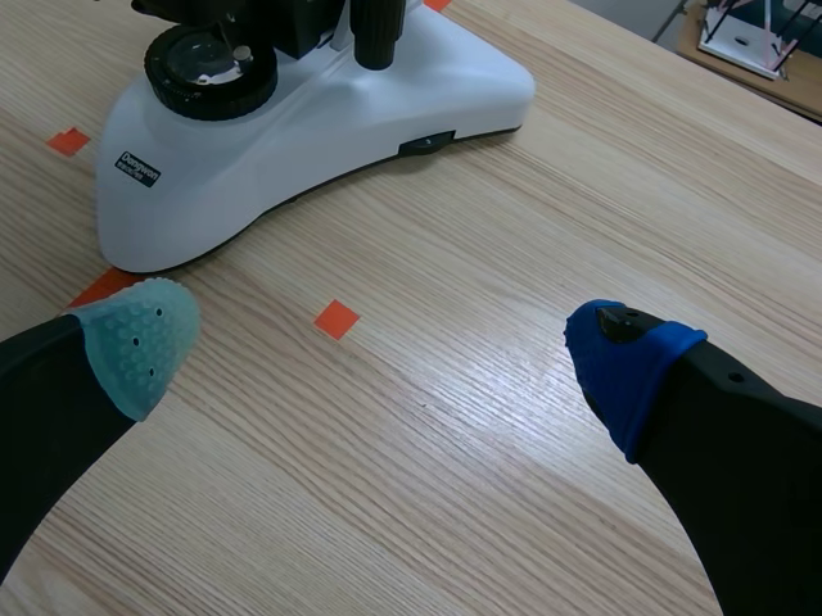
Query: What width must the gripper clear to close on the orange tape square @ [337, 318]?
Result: 0.7 inches
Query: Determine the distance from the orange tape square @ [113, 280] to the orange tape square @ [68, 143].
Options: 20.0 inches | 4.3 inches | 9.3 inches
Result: 4.3 inches
